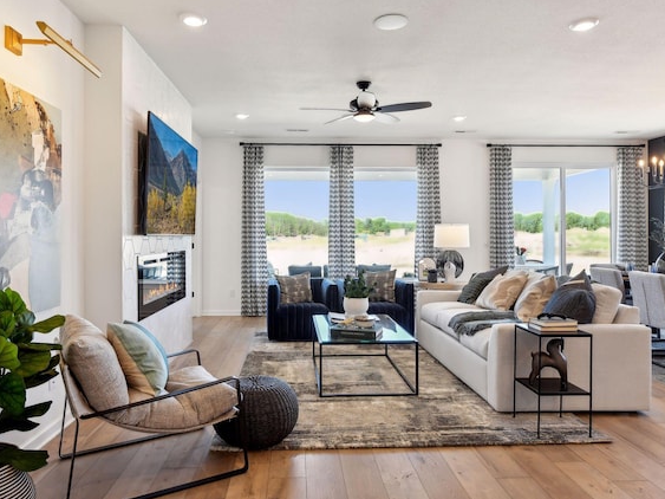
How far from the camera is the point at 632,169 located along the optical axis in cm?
809

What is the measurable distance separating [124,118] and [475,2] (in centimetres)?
252

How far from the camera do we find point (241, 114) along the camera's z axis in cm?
626

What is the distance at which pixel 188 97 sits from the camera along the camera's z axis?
5514 millimetres

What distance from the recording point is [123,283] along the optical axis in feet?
11.7

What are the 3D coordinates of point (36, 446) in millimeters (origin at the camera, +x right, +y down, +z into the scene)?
(-1679, 1114, 2821)

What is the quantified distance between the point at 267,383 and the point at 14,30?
238 centimetres

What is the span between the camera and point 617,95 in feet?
18.2

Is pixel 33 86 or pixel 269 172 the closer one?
pixel 33 86

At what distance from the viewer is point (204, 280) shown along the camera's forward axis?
780 cm

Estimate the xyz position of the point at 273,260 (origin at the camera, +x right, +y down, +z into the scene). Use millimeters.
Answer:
(-937, 177, 8004)

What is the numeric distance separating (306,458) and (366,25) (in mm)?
2903

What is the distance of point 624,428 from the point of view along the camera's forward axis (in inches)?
129

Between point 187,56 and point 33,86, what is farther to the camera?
point 187,56

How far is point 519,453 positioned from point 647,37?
3.23 metres

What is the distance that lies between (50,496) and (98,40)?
2954mm

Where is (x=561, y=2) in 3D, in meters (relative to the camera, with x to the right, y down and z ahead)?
(1.48, -1.59, 3.32)

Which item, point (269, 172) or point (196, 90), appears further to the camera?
point (269, 172)

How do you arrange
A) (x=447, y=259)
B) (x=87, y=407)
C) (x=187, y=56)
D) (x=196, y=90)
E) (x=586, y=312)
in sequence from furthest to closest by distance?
(x=447, y=259), (x=196, y=90), (x=187, y=56), (x=586, y=312), (x=87, y=407)

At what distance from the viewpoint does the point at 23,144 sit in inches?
105

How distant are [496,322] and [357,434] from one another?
5.35 ft

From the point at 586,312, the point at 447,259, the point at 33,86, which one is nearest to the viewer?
the point at 33,86

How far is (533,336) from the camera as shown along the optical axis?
3.48 m
